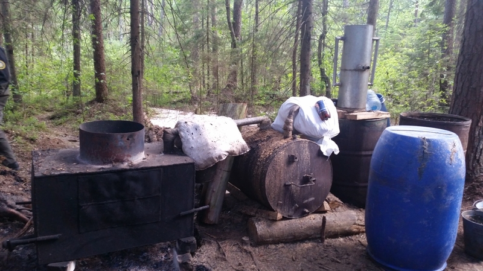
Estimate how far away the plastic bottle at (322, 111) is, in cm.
366.4
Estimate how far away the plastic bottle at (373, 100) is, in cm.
493.8
